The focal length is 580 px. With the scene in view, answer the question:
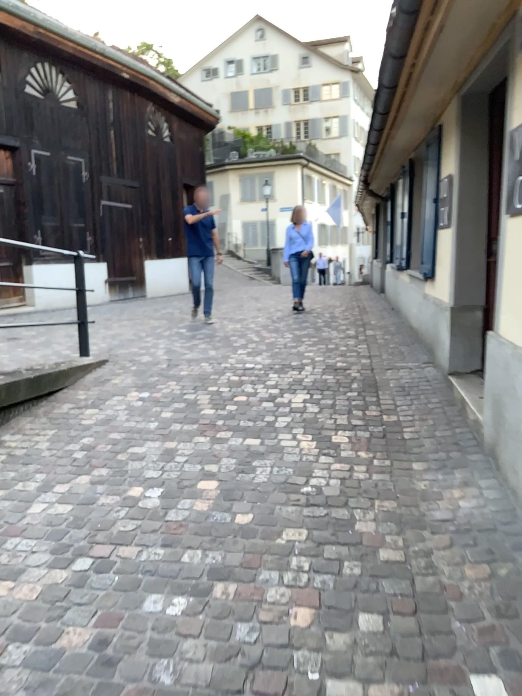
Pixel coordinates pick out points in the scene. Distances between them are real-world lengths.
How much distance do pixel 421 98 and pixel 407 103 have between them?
8.5 inches

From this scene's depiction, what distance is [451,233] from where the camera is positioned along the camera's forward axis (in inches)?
164

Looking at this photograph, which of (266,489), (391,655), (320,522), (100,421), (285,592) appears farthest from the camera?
(100,421)

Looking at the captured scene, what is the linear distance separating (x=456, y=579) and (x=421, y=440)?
1276 millimetres

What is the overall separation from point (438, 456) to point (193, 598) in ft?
5.22

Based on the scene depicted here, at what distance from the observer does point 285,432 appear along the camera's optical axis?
11.8ft

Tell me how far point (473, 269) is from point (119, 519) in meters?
2.88

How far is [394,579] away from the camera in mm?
2133

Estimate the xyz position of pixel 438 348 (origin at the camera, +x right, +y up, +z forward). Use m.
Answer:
(1.41, -0.06, 4.63)

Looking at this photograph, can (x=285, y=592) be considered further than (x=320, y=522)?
No

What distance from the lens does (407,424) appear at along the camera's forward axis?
3600 mm

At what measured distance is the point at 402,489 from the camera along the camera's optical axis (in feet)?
9.11

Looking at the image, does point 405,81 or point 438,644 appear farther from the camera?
point 405,81

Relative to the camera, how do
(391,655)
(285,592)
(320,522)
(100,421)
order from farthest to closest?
(100,421)
(320,522)
(285,592)
(391,655)

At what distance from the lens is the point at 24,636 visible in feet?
6.32

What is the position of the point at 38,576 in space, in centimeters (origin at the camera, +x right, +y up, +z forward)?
(-85, -90, 223)

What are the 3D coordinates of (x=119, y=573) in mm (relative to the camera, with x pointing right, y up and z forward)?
(-535, -890, 2221)

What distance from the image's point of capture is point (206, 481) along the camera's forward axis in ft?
9.73

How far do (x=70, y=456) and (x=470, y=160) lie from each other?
3.24m

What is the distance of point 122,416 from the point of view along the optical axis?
4.00 meters

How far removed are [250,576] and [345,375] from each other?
282 cm

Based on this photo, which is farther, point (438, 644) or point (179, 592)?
point (179, 592)

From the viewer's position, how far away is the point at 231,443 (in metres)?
3.45
